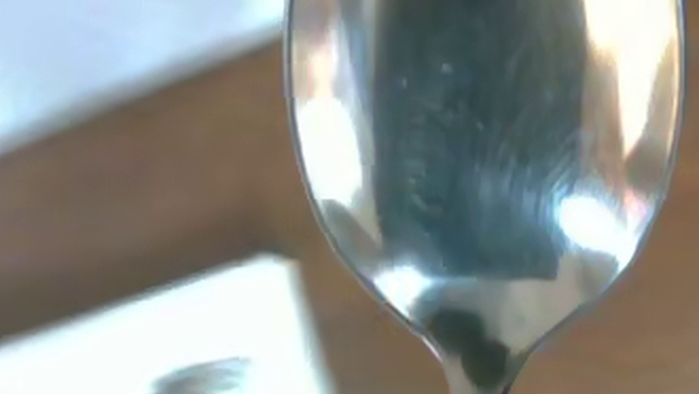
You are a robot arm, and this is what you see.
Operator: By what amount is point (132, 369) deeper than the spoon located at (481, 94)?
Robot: That's about 0.291 meters.
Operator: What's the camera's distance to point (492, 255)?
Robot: The depth is 0.077 meters.
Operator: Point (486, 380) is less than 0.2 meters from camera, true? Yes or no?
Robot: yes
